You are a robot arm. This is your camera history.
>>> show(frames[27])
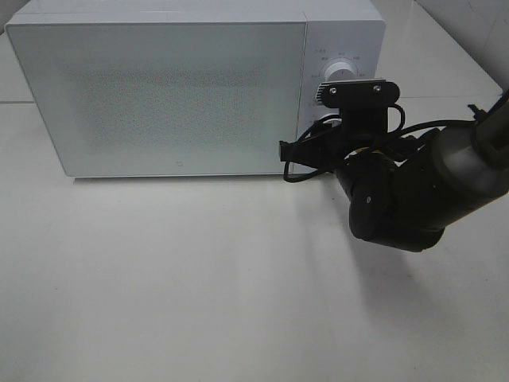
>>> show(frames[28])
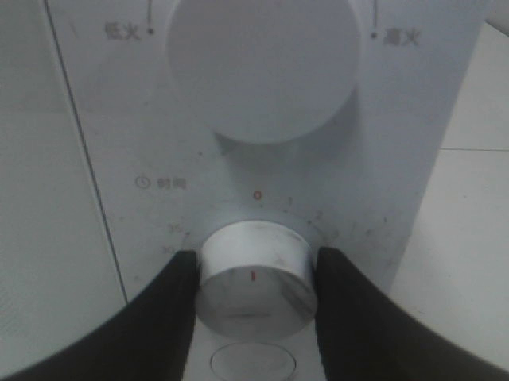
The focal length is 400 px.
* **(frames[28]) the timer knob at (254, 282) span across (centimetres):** 3
